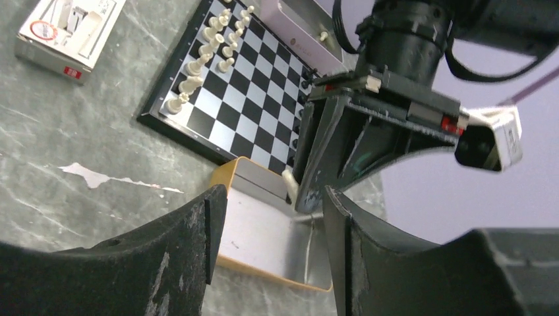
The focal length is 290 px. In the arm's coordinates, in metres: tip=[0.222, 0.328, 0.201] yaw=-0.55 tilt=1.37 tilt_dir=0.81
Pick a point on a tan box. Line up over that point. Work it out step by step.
Tan box: pixel (66, 27)
Going straight down, the gripper lands at: (133, 231)
Gap right in the image ≈ -0.101 m
Gap up in the image ≈ 0.161 m
Image right, in the arm's axes = (cos(yaw), sin(yaw)) = (cos(-0.55), sin(-0.55)) = (0.853, -0.523)
Image up, in the arm's axes = (-sin(yaw), cos(yaw)) = (0.523, 0.853)
Move = gap right * image right + gap up * image up = -0.101 * (0.853, -0.523) + 0.161 * (0.523, 0.853) = (-0.002, 0.190) m
Goal = tip + move = (0.222, 0.328) + (-0.002, 0.190) = (0.220, 0.518) m
Distance to move = sqrt((-0.002)^2 + 0.190^2) = 0.190 m
Lined up before the move (within 0.02 m)? 0.190 >= 0.02, so no
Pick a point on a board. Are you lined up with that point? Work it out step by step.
Board: pixel (237, 120)
Going straight down, the gripper lands at: (133, 231)
Gap right in the image ≈ 0.096 m
Gap up in the image ≈ 0.156 m
Image right, in the arm's axes = (cos(yaw), sin(yaw)) = (cos(-0.55), sin(-0.55)) = (0.853, -0.523)
Image up, in the arm's axes = (-sin(yaw), cos(yaw)) = (0.523, 0.853)
Move = gap right * image right + gap up * image up = 0.096 * (0.853, -0.523) + 0.156 * (0.523, 0.853) = (0.163, 0.083) m
Goal = tip + move = (0.222, 0.328) + (0.163, 0.083) = (0.385, 0.411) m
Distance to move = sqrt(0.163^2 + 0.083^2) = 0.183 m
Lined up (within 0.02 m)? 0.183 >= 0.02, so no
